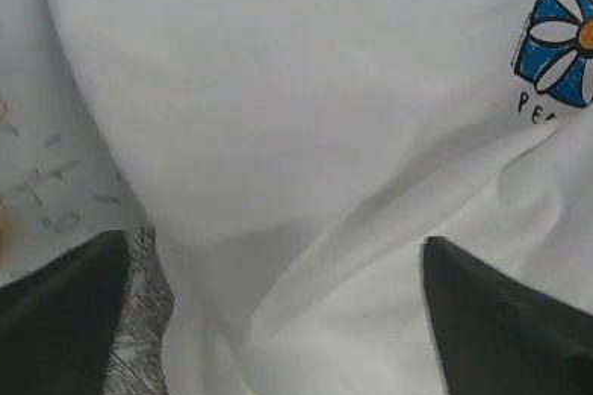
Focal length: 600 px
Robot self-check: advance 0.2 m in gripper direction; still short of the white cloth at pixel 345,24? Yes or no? no
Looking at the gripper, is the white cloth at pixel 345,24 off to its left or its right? In this image, the white cloth at pixel 345,24 sits on the gripper's right.
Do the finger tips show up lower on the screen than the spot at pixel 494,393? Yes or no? No.
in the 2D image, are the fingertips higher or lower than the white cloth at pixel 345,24 In the 2D image, the fingertips appear lower than the white cloth at pixel 345,24.
